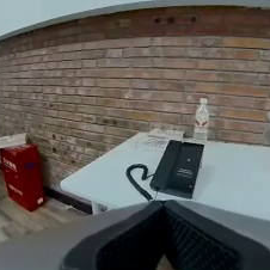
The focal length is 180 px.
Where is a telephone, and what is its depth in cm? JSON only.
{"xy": [179, 164], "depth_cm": 52.0}
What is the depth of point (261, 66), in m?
0.80
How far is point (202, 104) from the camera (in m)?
0.80
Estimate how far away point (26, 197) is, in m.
1.20
